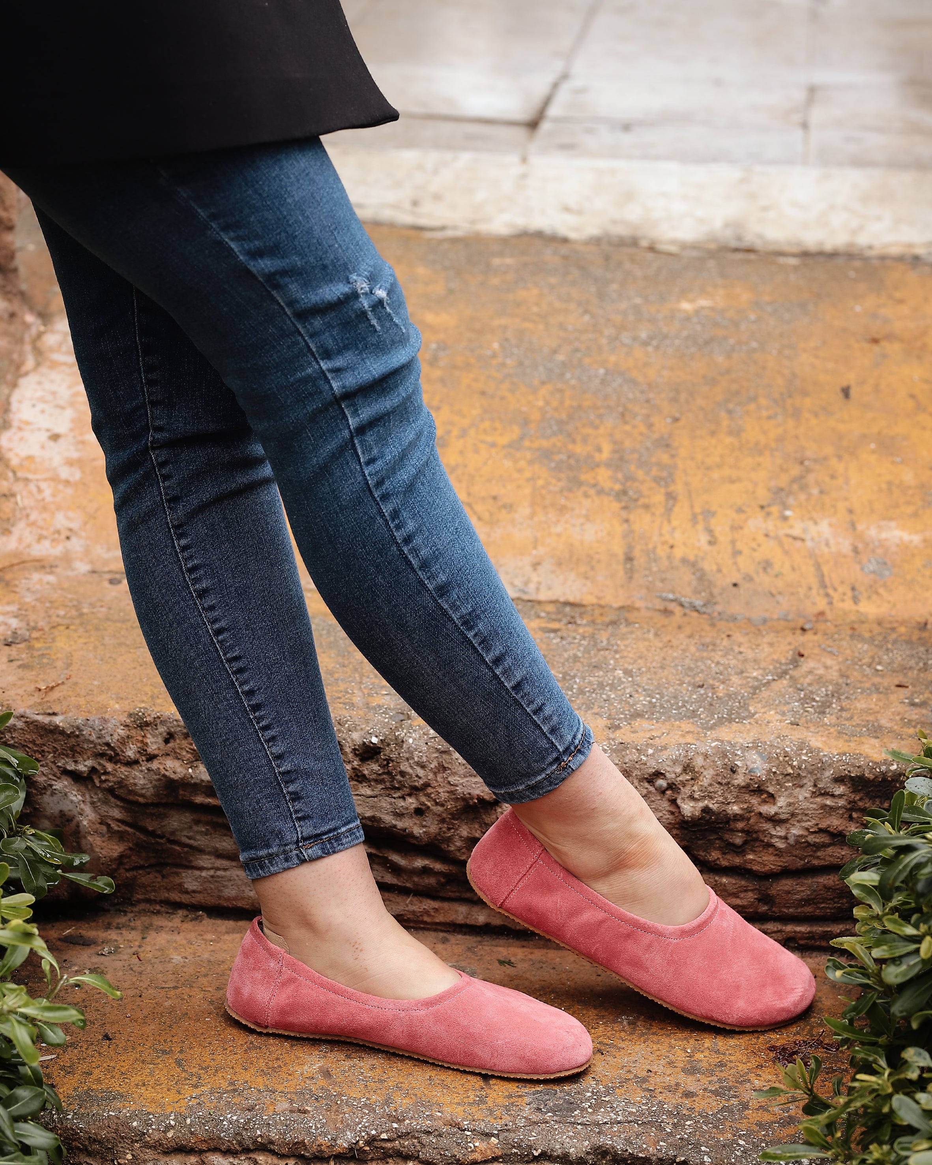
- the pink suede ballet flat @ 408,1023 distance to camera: 107.2 cm
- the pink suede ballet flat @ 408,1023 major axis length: 24.3 cm
